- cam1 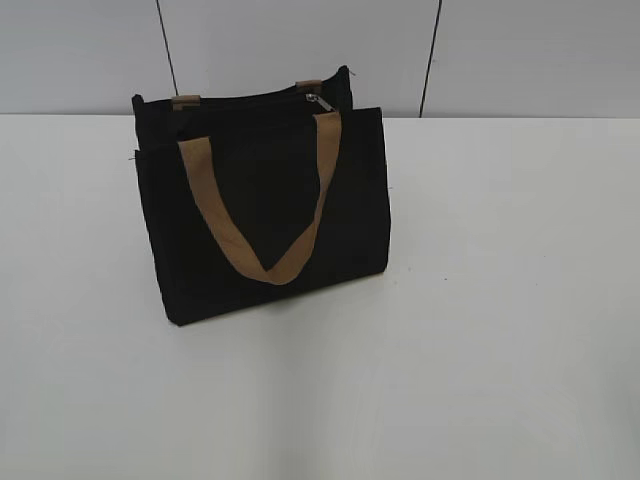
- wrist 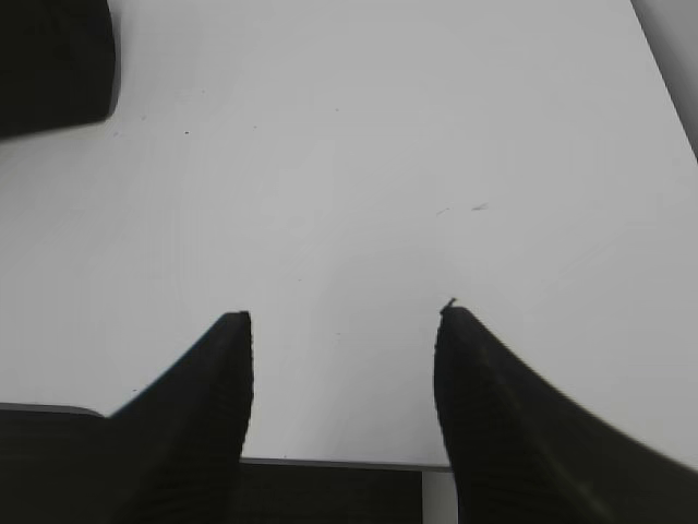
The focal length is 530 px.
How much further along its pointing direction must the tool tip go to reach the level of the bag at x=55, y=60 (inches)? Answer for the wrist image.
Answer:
12.3
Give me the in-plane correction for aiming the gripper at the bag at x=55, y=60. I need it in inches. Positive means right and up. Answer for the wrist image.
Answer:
-8.0, +1.2
